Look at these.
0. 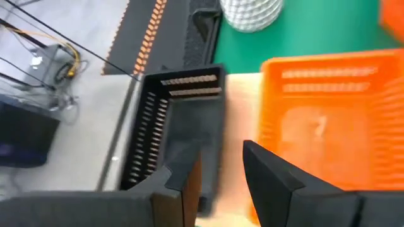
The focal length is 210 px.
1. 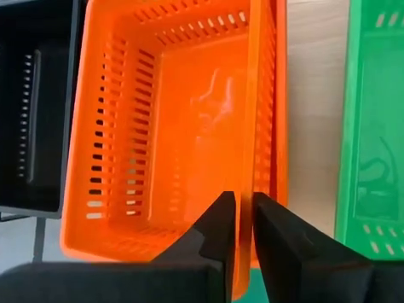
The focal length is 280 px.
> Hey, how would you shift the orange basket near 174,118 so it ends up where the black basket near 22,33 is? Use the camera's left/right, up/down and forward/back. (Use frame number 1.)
14.9 centimeters left, then 8.6 centimeters up, then 5.7 centimeters forward
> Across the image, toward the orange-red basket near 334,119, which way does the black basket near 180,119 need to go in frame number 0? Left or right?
Right
